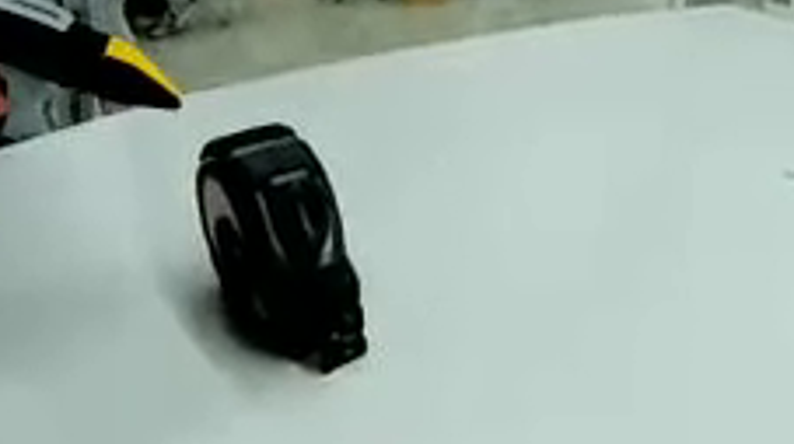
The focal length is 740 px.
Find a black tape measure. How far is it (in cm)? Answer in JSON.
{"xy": [260, 183], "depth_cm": 29.9}
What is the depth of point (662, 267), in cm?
36.8
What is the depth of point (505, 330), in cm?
32.4
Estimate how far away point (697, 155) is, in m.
0.500
